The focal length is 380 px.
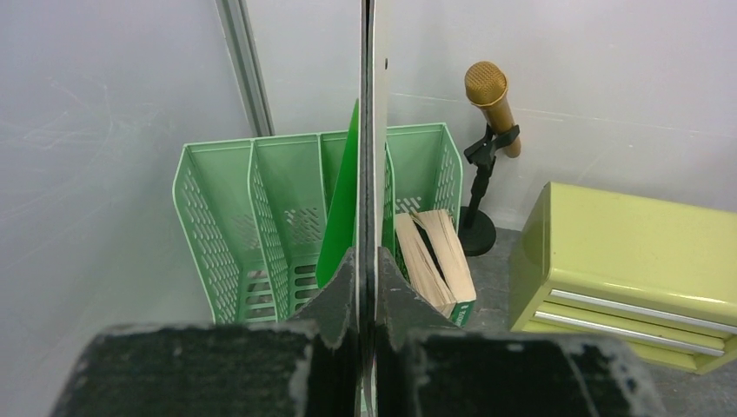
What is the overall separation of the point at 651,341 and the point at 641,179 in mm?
261

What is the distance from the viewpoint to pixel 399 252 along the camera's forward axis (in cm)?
45.1

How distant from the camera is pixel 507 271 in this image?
654 millimetres

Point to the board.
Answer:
(368, 130)

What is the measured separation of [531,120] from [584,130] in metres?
0.082

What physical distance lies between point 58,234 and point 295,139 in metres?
0.253

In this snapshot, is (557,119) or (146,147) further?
(557,119)

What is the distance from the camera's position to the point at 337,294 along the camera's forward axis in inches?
3.78

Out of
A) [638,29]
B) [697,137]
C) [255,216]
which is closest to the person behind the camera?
[255,216]

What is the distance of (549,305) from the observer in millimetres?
518

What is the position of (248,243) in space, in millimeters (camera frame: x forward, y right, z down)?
(600, -203, 55)

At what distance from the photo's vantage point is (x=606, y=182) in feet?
2.083

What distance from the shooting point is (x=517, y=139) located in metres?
0.576

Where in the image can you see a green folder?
(344,208)

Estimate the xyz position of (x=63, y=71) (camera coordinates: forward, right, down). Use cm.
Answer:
(31.9, -26.7, -11.9)

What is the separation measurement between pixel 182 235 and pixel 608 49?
62.6 cm

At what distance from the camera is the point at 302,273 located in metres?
0.640

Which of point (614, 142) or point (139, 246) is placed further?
point (614, 142)

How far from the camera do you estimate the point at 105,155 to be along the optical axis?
0.376m
